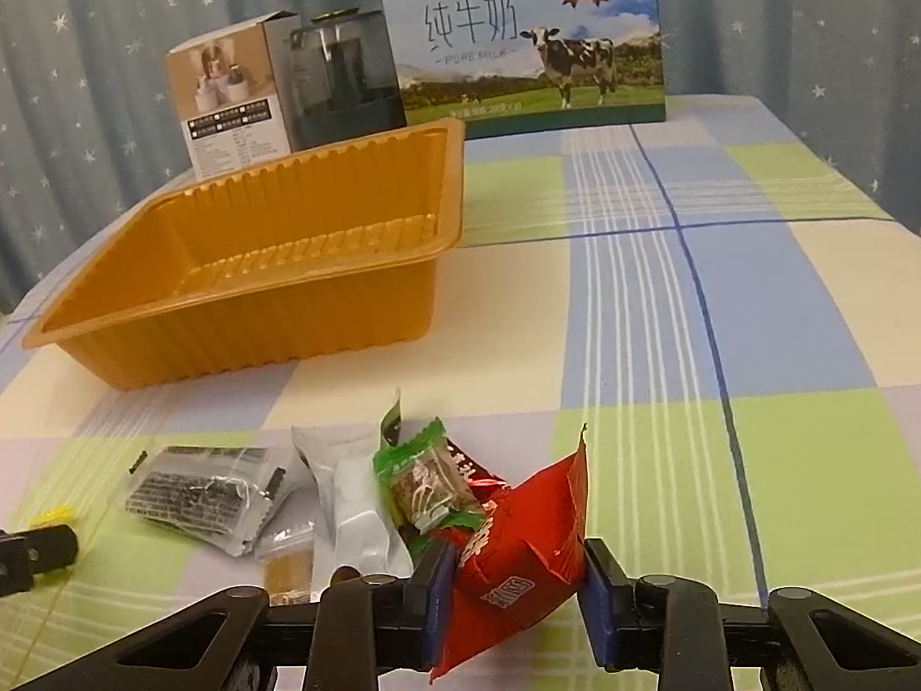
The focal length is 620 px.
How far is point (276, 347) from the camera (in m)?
0.31
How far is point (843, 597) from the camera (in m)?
0.17
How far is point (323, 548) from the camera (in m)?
0.20
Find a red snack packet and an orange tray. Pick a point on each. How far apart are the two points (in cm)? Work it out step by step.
Red snack packet: pixel (519, 566), depth ≈ 12.4 cm
Orange tray: pixel (322, 246), depth ≈ 43.1 cm
Difference across the image ≈ 20.8 cm
Depth difference = 43.1 − 12.4 = 30.7 cm
Distance = √(difference across the image² + depth difference²) = √(20.8² + 30.7²) = 37.1 cm
